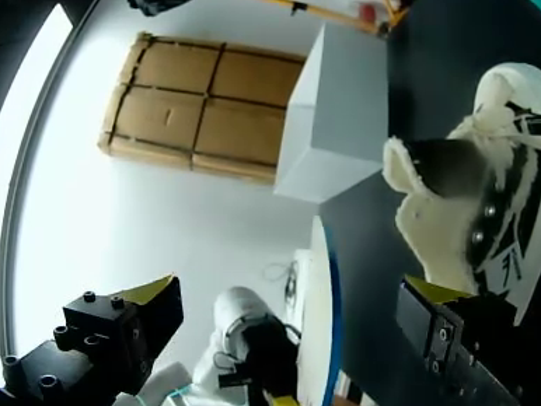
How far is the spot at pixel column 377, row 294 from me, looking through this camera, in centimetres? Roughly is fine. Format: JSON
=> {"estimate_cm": 43}
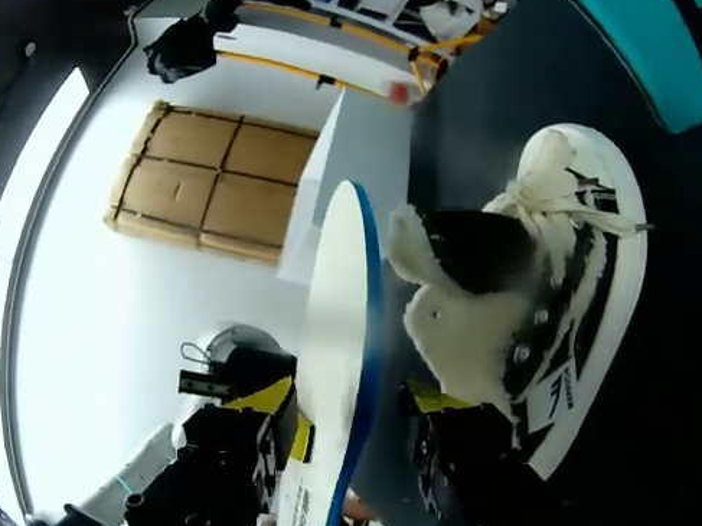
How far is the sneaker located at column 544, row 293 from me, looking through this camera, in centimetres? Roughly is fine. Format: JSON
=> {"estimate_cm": 12}
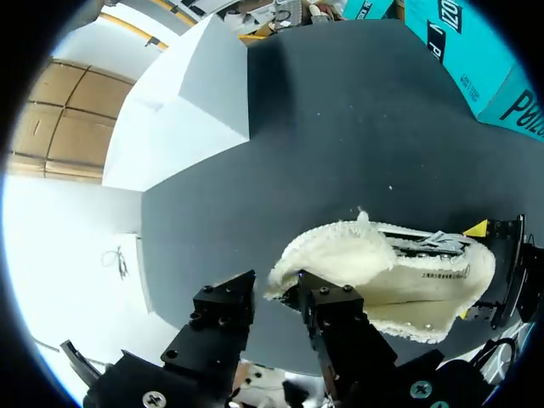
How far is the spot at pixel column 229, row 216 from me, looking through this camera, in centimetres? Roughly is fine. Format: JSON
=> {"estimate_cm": 27}
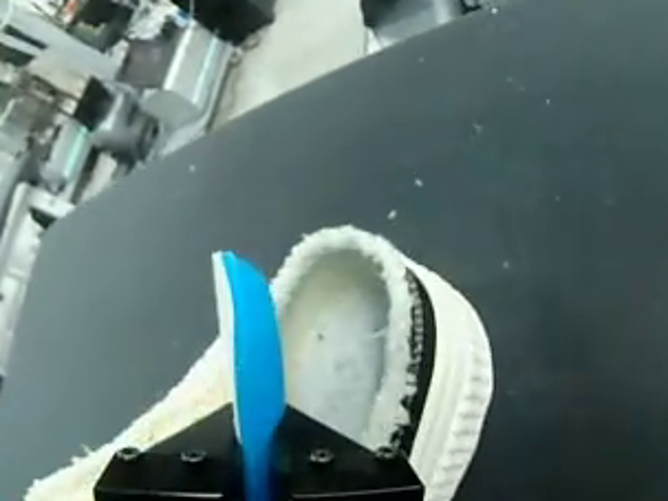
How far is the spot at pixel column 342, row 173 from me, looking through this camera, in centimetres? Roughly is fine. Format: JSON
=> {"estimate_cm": 23}
